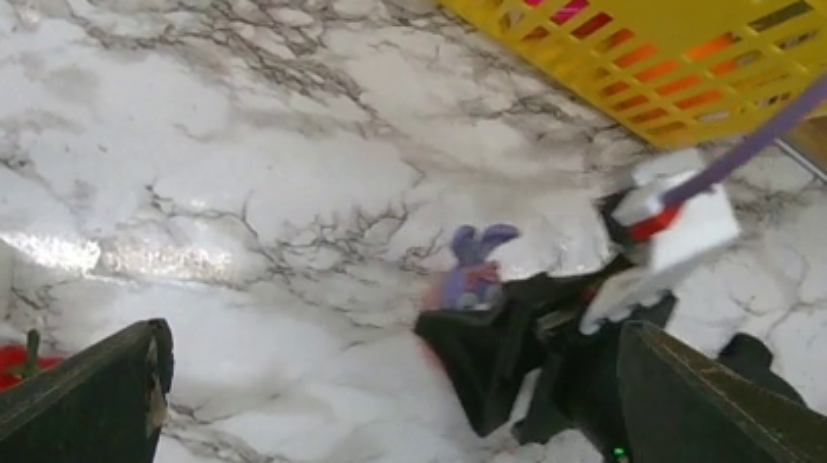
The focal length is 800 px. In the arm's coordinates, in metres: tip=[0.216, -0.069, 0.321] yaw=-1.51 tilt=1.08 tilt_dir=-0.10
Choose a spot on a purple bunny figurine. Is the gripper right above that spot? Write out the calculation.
Purple bunny figurine: pixel (472, 286)
Spot straight below the gripper: (256, 369)
Gap right in the picture ≈ 0.114 m
Gap up in the picture ≈ 0.045 m
Picture right, in the arm's axes = (cos(yaw), sin(yaw)) = (cos(-1.51), sin(-1.51)) = (0.061, -0.998)
Picture up, in the arm's axes = (-sin(yaw), cos(yaw)) = (0.998, 0.061)
Move = gap right × picture right + gap up × picture up = 0.114 × (0.061, -0.998) + 0.045 × (0.998, 0.061) = (0.052, -0.111) m
Target = tip + move = (0.216, -0.069) + (0.052, -0.111) = (0.268, -0.180) m
Distance to move = √(0.052² + (-0.111)²) = 0.123 m
Lined up (within 0.02 m)? 0.123 ≥ 0.02, so no
